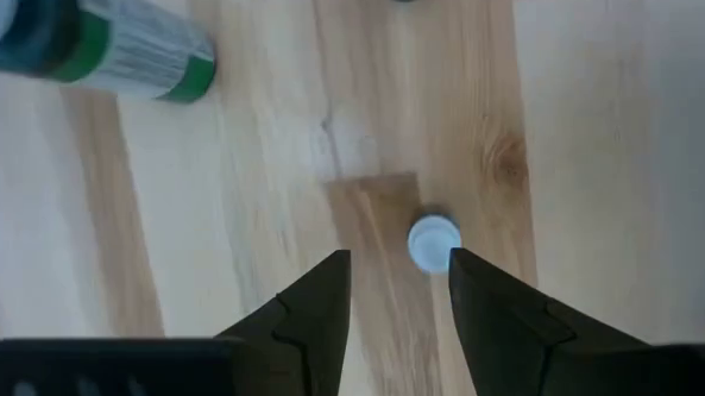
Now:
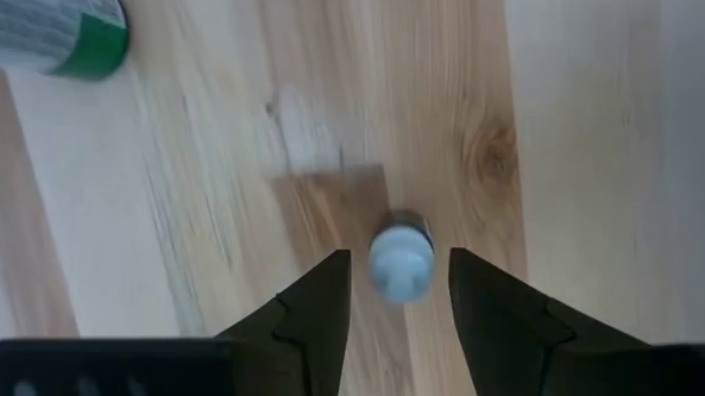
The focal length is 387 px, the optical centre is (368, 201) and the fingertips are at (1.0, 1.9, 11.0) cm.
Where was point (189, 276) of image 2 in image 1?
[253, 263]
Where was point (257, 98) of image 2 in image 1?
[315, 117]
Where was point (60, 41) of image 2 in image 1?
[173, 75]
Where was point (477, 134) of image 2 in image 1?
[494, 148]
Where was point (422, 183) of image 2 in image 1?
[448, 186]
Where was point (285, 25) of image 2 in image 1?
[339, 59]
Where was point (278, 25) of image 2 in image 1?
[334, 59]
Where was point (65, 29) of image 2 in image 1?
[178, 66]
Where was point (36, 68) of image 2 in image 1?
[150, 94]
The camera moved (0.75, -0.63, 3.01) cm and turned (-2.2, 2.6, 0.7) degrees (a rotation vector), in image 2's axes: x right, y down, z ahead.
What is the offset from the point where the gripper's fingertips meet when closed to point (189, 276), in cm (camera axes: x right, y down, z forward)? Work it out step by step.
Same point in image 1: (253, 263)
Lens distortion: small
Corrected for the turn = (253, 263) rotated by (2.2, -2.6, -0.7) degrees = (235, 250)
Shift in x = 235 - 189 = 46 px
Pixels from centre = 235 - 368 = -133 px
Depth = (focal length · move right - pixels from centre · move ahead) / shift = (387 · 0.75 - (-133) · 3.01) / 46 = (290.25 - (-400.33)) / 46 = 690.58 / 46 = 15.0 cm
Right of the camera = (x - centre x) · depth / focal length = (189 - 368) · 15.0 / 387 = -6.9 cm
Down from the camera = (y - centre y) · depth / focal length = (276 - 201) · 15.0 / 387 = 2.9 cm
Offset = (right, down, depth) - fingertips = (-6.9, 2.9, 15.0) - (1.0, 1.9, 11.0) = (-7.9, 1.0, 4.0) cm
Would closing now pinch that exact spot? no
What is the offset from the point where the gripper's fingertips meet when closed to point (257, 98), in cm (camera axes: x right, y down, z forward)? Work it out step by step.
Same point in image 1: (315, 117)
Lens distortion: small
Corrected for the turn = (315, 117) rotated by (2.2, -2.6, -0.7) degrees = (295, 101)
Shift in x = 295 - 257 = 38 px
Pixels from centre = 295 - 368 = -73 px
Depth = (focal length · move right - pixels from centre · move ahead) / shift = (387 · 0.75 - (-73) · 3.01) / 38 = (290.25 - (-219.73)) / 38 = 509.98 / 38 = 13.4 cm
Right of the camera = (x - centre x) · depth / focal length = (257 - 368) · 13.4 / 387 = -3.8 cm
Down from the camera = (y - centre y) · depth / focal length = (98 - 201) · 13.4 / 387 = -3.6 cm
Offset = (right, down, depth) - fingertips = (-3.8, -3.6, 13.4) - (1.0, 1.9, 11.0) = (-4.8, -5.5, 2.4) cm
Would closing now pinch that exact spot? no
